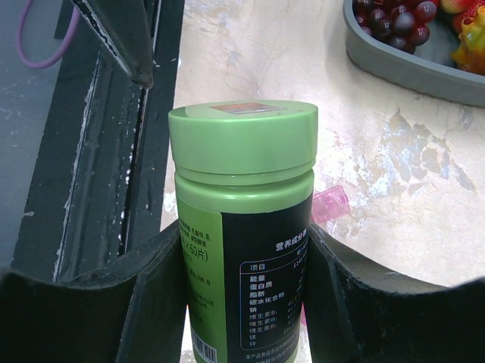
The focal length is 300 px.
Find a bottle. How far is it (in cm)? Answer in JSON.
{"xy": [245, 155], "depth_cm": 8.0}
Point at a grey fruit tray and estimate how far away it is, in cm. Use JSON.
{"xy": [427, 72], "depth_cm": 29.7}
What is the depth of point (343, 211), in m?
0.269
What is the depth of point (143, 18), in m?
0.138
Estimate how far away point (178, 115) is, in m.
0.087
